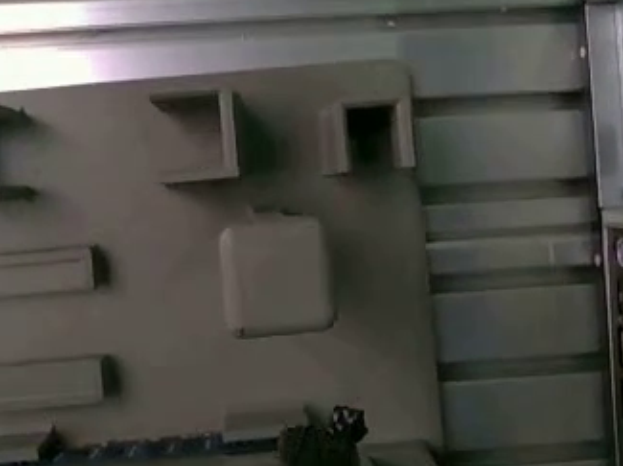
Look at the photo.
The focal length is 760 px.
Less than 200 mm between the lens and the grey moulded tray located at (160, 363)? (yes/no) No.
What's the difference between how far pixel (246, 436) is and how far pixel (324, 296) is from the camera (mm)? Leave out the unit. 118
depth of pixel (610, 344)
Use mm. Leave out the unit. 341
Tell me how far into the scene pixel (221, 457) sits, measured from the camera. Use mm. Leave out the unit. 338
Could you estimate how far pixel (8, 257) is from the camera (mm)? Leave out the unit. 314
